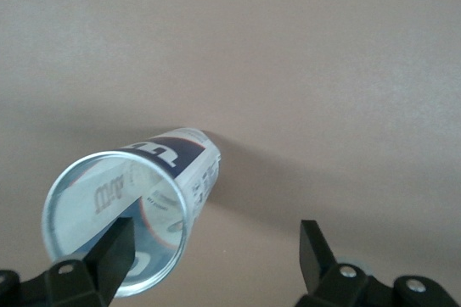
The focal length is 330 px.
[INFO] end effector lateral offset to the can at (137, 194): Left: 7.3 cm
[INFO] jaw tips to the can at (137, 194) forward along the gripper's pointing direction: 10.5 cm
